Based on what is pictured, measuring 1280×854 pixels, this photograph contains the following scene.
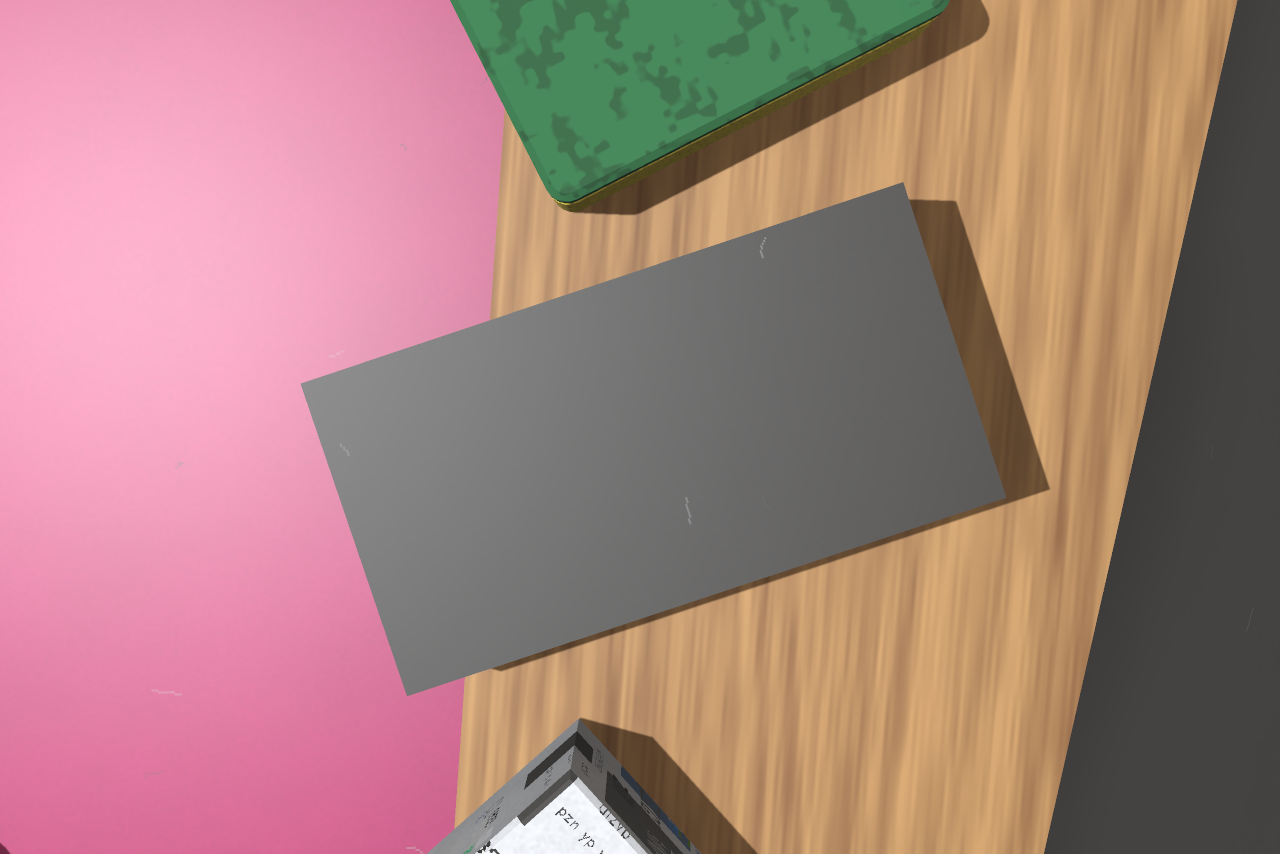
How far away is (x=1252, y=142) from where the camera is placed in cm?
28.7

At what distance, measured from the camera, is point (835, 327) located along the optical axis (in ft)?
0.91

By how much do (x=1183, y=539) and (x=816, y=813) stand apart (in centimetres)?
7.1

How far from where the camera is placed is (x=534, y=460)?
280 mm

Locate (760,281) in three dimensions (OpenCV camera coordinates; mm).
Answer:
(15, -18, 278)

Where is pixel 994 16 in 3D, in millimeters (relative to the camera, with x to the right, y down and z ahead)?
(50, -58, 312)

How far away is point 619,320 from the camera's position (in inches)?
10.97

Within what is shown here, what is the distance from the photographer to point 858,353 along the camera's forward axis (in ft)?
0.92

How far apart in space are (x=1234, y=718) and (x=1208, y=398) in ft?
0.18

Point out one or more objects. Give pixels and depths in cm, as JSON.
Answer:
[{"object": "block", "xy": [654, 439], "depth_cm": 27.9}]

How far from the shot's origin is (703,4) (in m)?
0.28

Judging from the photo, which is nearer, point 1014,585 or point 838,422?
point 838,422

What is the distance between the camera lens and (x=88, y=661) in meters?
0.32

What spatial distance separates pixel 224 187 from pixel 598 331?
0.227 ft

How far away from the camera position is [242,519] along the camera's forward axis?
0.32 m

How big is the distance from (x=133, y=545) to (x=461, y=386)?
6.8cm
